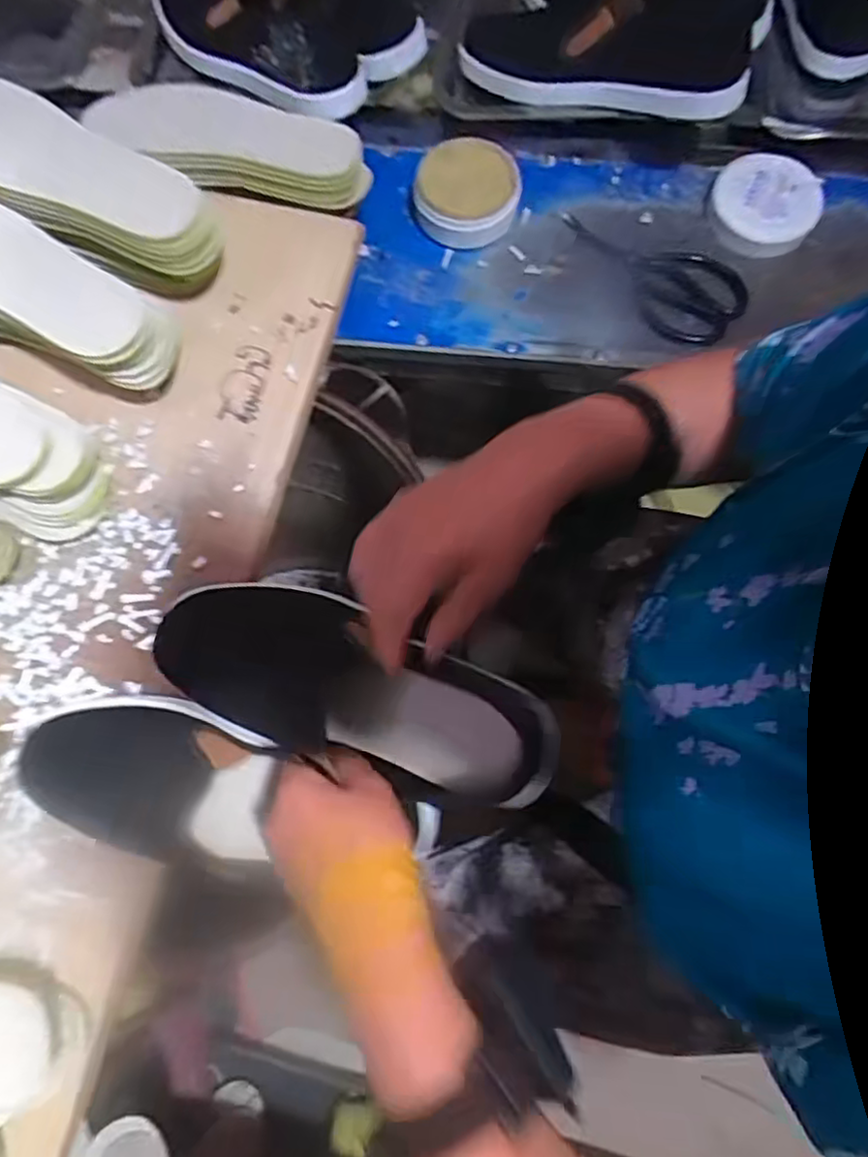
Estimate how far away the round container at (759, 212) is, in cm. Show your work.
Endpoints: (706, 205), (825, 205)
Real span ≈ 11.6 cm
Span in pixels = 825 - 706 = 119 px
Focal length ≈ 650 px
Distance from the camera = focal length · real span / span in pixels = 650 · 11.6 / 119 = 63.4 cm
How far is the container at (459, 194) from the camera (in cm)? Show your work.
Endpoints: (467, 137), (467, 251)
Real span ≈ 11.3 cm
Span in pixels = 251 - 137 = 114 px
Distance from the camera = focal length · real span / span in pixels = 650 · 11.3 / 114 = 64.4 cm
